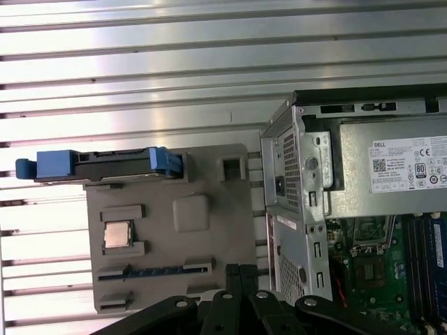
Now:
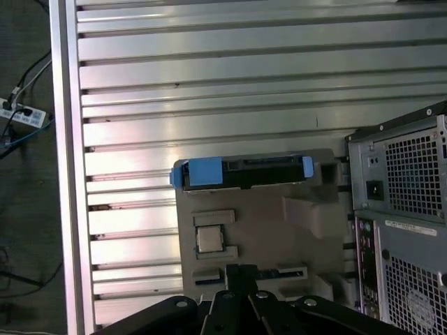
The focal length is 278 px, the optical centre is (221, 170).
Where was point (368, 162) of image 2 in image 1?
[276, 157]
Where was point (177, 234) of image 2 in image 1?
[88, 229]
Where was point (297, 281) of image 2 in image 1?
[207, 277]
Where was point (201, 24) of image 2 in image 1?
[117, 19]
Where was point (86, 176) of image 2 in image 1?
[1, 172]
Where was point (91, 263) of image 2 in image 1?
[2, 259]
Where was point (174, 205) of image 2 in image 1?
[85, 201]
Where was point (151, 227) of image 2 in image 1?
[64, 222]
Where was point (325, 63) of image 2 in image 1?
[241, 57]
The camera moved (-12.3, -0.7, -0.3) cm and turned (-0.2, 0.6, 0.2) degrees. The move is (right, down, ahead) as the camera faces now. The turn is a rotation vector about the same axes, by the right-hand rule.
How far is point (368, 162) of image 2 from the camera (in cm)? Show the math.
Match in image 1: (276, 157)
Lens distortion: small
With the camera's turn undone = (276, 157) rotated by (0.2, -0.6, -0.2) degrees = (273, 156)
Shift in x = 273 - 368 = -95 px
Pixels from centre = 273 - 221 = 52 px
Depth = (focal length × move right - pixels from centre × move ahead) / shift = (278 × (-12.3) - 52 × (-0.3)) / (-95) = (-3419.4 - (-15.6)) / (-95) = -3403.8 / (-95) = 35.8 cm
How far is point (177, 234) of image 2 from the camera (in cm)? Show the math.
Match in image 1: (88, 229)
Lens distortion: small
With the camera's turn undone = (88, 229) rotated by (0.2, -0.6, -0.2) degrees = (85, 229)
Shift in x = 85 - 177 = -92 px
Pixels from centre = 85 - 221 = -136 px
Depth = (focal length × move right - pixels from centre × move ahead) / shift = (278 × (-12.3) - (-136) × (-0.3)) / (-92) = (-3419.4 - 40.8) / (-92) = -3460.2 / (-92) = 37.6 cm
